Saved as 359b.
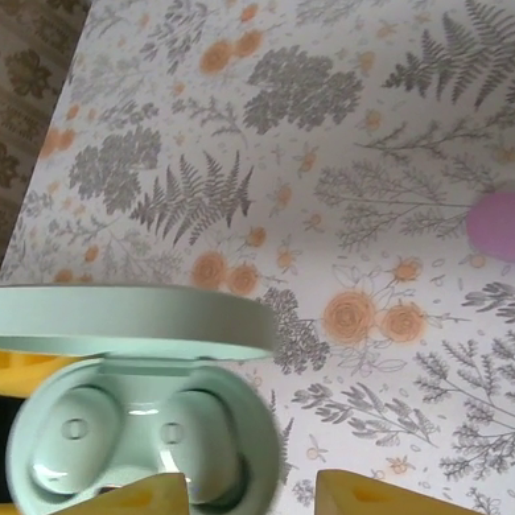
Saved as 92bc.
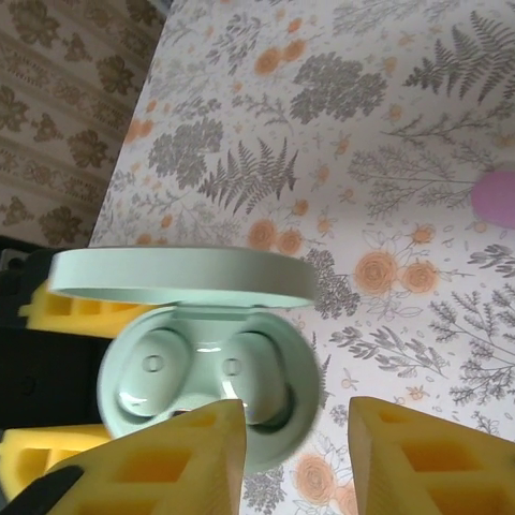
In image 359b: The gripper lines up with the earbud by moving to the left.
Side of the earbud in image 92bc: left.
